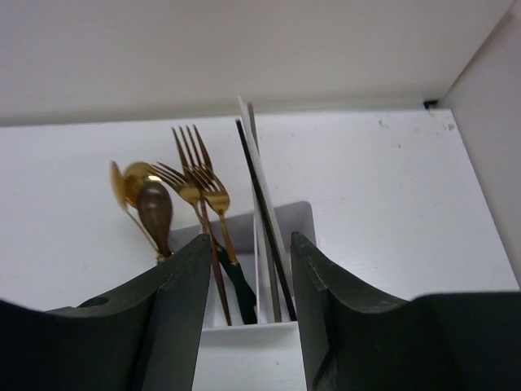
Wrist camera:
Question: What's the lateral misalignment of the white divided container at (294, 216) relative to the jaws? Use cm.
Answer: Something like 3.4 cm right.

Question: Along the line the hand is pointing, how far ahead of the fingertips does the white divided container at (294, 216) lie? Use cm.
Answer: 8.8 cm forward.

